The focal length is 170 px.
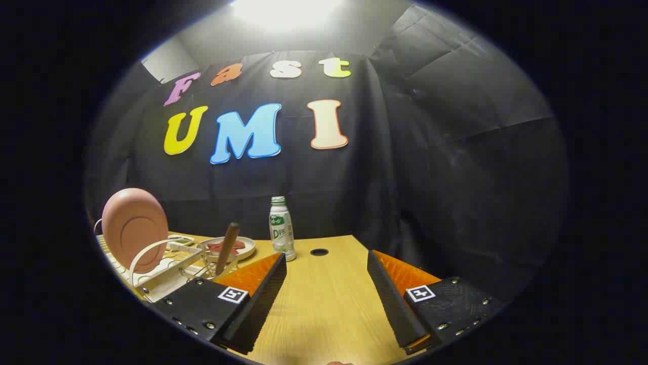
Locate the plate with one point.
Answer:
(134, 228)

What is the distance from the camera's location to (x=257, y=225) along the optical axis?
624 mm

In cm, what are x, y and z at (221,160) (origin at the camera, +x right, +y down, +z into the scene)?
(-48.9, -14.7, 63.2)

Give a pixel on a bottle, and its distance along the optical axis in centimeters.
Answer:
[281,228], 39.3 centimeters

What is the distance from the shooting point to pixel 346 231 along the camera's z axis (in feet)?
2.22

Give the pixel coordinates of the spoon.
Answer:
[227, 248]

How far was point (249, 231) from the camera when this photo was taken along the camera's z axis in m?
0.62

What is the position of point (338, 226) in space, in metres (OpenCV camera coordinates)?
(0.039, 0.177, 0.673)

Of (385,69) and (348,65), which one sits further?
(348,65)

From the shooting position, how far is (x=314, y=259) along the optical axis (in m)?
0.40

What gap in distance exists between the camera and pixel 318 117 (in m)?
0.69

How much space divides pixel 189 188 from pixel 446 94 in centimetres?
117.2

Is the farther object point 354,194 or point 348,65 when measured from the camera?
point 348,65

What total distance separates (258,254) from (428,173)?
0.64 m

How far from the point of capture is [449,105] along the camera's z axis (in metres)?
0.38

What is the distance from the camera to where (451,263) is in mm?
384

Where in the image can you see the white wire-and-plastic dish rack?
(157, 266)

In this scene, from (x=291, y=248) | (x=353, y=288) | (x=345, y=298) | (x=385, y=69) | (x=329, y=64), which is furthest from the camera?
(x=329, y=64)

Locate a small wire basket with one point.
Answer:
[218,268]

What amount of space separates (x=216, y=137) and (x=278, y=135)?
32.6 cm

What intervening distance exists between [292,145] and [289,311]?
0.66 metres

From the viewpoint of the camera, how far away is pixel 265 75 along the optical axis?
2.252 ft
